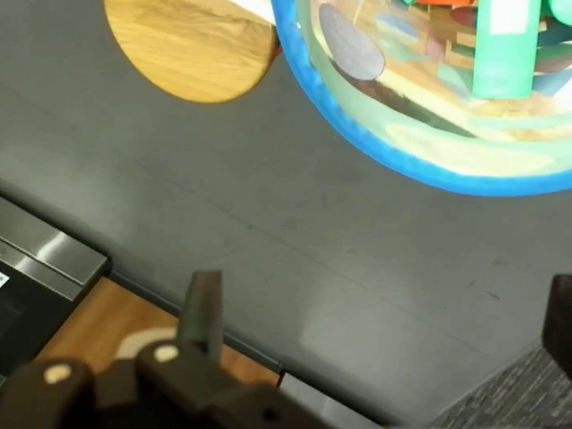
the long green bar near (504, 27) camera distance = 0.38 meters.
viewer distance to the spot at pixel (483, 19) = 0.39 meters.
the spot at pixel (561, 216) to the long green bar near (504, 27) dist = 1.55 meters.
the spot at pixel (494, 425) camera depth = 2.43 meters.
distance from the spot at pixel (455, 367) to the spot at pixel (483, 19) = 2.13 meters.
